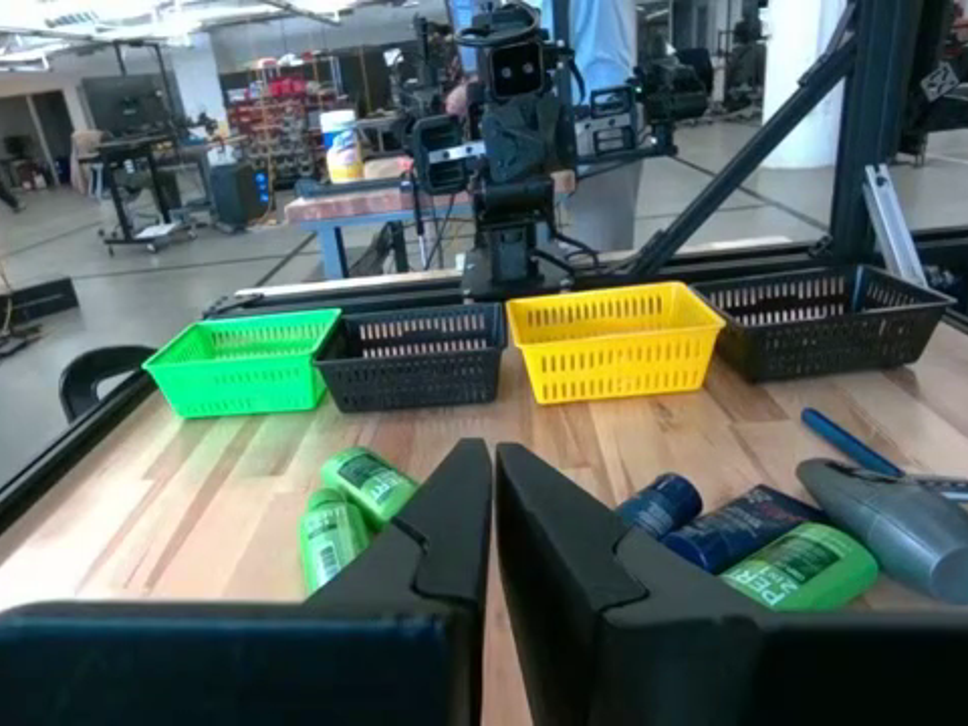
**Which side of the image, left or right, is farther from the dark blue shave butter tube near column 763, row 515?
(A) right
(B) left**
B

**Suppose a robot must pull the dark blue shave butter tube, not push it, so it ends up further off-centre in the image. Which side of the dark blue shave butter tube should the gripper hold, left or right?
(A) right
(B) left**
A

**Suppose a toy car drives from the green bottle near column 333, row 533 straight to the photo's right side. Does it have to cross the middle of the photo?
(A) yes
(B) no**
A

